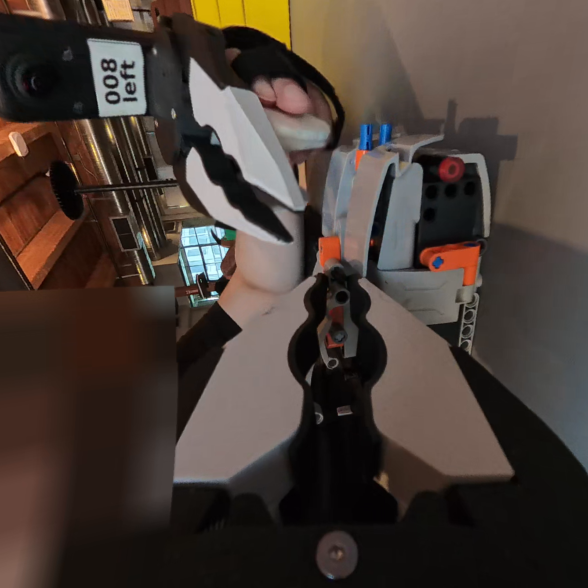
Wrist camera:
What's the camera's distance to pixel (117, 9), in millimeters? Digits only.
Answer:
5291
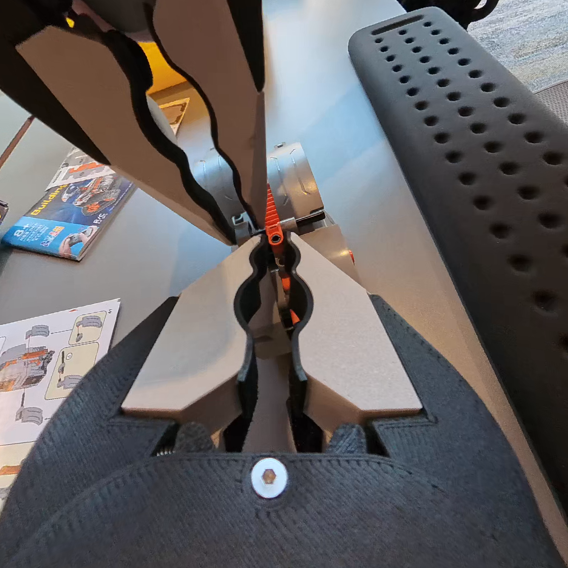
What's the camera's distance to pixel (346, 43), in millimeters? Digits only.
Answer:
350
